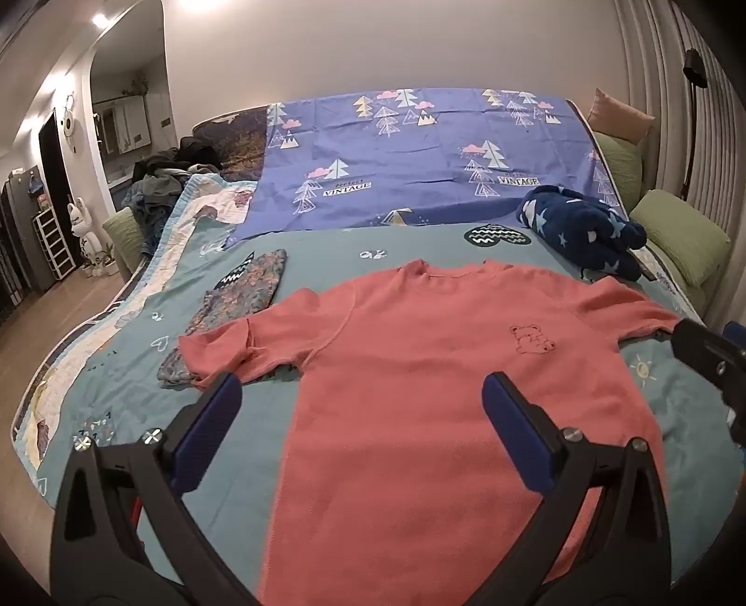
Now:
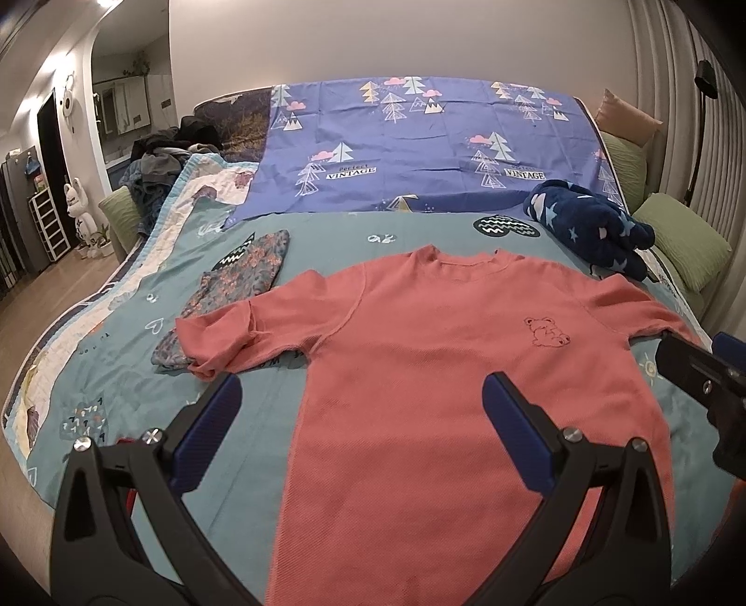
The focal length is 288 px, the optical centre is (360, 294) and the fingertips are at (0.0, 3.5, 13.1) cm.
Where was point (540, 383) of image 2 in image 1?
[526, 389]
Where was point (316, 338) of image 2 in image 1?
[308, 352]
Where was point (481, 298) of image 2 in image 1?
[468, 308]
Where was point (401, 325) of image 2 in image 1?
[388, 338]
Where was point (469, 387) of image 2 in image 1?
[452, 395]
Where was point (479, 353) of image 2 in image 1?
[463, 362]
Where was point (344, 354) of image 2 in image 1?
[334, 367]
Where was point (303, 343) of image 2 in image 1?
[296, 357]
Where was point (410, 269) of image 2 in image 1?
[399, 283]
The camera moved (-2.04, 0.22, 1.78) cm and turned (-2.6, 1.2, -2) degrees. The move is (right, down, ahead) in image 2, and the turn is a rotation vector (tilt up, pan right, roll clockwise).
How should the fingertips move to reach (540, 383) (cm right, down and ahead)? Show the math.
In image 1: (526, 389)
Lens distortion: too large to triangulate
Depth ≈ 21.6 cm
Right of the camera ≈ 16.5 cm
Down from the camera ≈ 8.2 cm
From the fingertips = (right, down, depth) - fingertips = (16.5, 8.2, 21.6) - (0.0, 3.5, 13.1) = (16.5, 4.7, 8.5) cm
If I closed now, would that point be between the fingertips? no
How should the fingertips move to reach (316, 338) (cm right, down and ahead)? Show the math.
In image 1: (308, 352)
Lens distortion: small
Corrected for the turn = (308, 352) rotated by (2.6, -1.2, 2) degrees = (300, 337)
Disparity in x = 300 - 316 = -16 px
Pixels from centre = 300 - 360 = -60 px
Depth = (focal length · move right - pixels from centre · move ahead) / disparity = (288 · (-2.04) - (-60) · 1.78) / (-16) = (-587.52 - (-106.8)) / (-16) = -480.72 / (-16) = 30.0 cm
Right of the camera = (x - centre x) · depth / focal length = (316 - 360) · 30.0 / 288 = -4.6 cm
Down from the camera = (y - centre y) · depth / focal length = (338 - 294) · 30.0 / 288 = 4.6 cm
From the fingertips = (right, down, depth) - fingertips = (-4.6, 4.6, 30.0) - (0.0, 3.5, 13.1) = (-4.6, 1.1, 16.9) cm
If I closed now, would that point be between the fingertips? no
